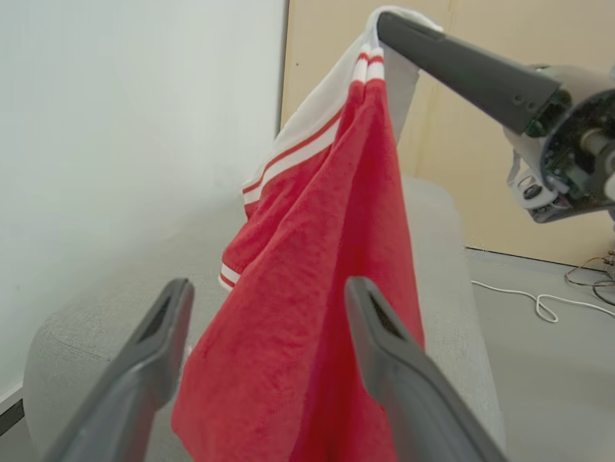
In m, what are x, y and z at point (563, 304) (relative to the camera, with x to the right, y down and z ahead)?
(0.792, 0.230, 1.239)

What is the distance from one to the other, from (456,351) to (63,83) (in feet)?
2.41

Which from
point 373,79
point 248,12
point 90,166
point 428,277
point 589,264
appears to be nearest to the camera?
point 373,79

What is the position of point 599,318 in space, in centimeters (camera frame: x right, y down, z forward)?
(86.1, 25.8, 118.1)

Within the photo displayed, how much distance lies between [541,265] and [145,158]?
1.42m

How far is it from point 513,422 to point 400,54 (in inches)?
33.50

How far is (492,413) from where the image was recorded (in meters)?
0.39

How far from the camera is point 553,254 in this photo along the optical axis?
4.862 feet

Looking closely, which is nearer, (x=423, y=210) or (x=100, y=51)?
(x=100, y=51)

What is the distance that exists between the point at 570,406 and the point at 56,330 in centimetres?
100.5

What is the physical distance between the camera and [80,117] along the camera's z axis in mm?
670

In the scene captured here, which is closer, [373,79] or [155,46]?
[373,79]

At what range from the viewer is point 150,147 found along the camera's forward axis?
2.860ft

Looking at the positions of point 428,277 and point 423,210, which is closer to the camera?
point 428,277

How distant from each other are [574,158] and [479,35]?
139.3 cm

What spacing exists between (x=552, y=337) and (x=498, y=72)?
112.9 centimetres

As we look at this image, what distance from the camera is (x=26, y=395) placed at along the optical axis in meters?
0.43

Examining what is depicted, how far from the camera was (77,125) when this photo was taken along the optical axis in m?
0.67

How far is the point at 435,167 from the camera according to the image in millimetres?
1479

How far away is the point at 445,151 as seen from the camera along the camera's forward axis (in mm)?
1453

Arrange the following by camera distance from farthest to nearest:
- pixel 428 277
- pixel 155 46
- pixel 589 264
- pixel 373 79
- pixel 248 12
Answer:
pixel 589 264 → pixel 248 12 → pixel 155 46 → pixel 428 277 → pixel 373 79

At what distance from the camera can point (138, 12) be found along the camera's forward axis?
2.519ft

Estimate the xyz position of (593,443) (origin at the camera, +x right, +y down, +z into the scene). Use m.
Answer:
(0.561, 0.416, 0.755)
